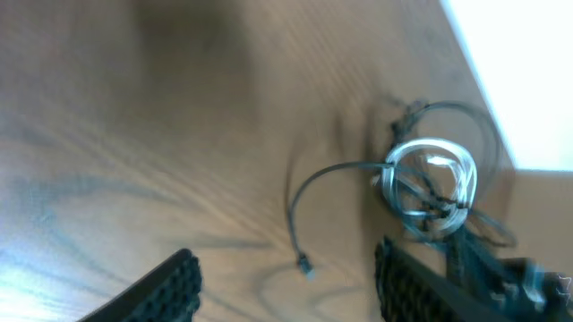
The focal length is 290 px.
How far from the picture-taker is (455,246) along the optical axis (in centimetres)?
25.2

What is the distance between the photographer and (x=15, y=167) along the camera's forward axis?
0.18 meters

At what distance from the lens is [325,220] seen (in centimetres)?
36.0

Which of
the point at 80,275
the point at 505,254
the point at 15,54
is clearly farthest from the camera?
the point at 505,254

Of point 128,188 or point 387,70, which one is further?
point 387,70

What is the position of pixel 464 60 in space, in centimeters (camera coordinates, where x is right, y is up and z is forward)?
(35.8, 20.6, 59.0)

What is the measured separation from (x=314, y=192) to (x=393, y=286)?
0.868ft

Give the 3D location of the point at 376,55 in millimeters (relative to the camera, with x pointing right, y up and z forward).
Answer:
(121, 147, 401)

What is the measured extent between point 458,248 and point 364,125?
0.20 meters

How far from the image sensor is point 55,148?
7.47 inches

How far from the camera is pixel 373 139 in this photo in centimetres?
41.0

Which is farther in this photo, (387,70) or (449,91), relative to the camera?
(449,91)

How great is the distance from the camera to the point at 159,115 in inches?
9.01

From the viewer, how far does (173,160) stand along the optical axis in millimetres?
238

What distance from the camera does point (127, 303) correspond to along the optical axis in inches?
2.35

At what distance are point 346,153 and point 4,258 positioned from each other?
325mm

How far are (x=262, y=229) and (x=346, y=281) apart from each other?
0.557 feet

